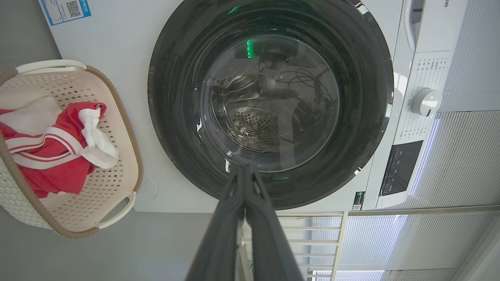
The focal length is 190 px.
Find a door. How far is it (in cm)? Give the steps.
Position in the image: (175, 97)
Edges: (149, 104), (386, 104)
Apparent size = 386 - 149 = 237 px
Real size: about 44.1 cm
Depth = focal length * real size / apparent size = 190 * 44.1 / 237 = 35.4 cm
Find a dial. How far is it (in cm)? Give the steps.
Position in the image: (427, 102)
Edges: (413, 97), (439, 106)
Apparent size = sqrt((439 - 413)^2 + (106 - 97)^2) = 28 px
Real size: about 5.0 cm
Depth = focal length * real size / apparent size = 190 * 5.0 / 28 = 33.9 cm
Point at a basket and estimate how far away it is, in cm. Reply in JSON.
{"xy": [117, 101], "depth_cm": 40.0}
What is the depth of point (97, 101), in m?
0.382
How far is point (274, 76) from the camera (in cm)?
38.7
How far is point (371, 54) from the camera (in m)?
0.305
